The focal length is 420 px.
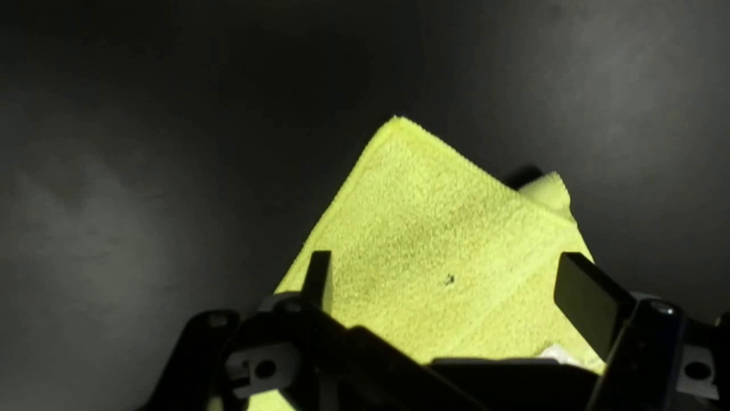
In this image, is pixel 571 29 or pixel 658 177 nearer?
pixel 571 29

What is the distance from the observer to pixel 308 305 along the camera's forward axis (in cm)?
11.7

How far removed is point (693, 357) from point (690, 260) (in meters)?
0.175

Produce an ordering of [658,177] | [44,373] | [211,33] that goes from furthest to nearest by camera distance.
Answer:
[44,373], [658,177], [211,33]

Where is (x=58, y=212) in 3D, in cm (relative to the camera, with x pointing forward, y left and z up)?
(22.8, 16.8, -0.2)

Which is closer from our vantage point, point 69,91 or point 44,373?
point 69,91

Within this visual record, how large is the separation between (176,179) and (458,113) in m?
0.154

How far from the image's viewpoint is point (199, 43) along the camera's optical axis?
20.3cm

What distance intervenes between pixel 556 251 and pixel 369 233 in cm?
10.6

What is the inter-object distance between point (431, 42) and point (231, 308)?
0.615 feet

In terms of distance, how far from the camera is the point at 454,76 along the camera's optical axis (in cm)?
21.2

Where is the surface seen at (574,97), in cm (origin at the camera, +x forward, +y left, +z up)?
(21.8, -10.8, 5.7)

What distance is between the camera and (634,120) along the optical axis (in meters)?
0.223

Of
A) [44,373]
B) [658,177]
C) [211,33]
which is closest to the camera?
[211,33]

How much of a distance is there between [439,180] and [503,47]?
2.88 inches

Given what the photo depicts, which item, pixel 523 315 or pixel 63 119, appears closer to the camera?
pixel 63 119

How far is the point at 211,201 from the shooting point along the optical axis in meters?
0.229

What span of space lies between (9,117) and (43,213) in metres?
0.052

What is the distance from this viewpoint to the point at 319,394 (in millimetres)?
98

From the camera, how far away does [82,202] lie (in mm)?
227

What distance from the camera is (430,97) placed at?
0.215 metres

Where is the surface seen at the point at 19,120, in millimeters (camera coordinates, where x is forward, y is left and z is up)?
(212, 176, 44)

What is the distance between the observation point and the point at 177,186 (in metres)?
0.226
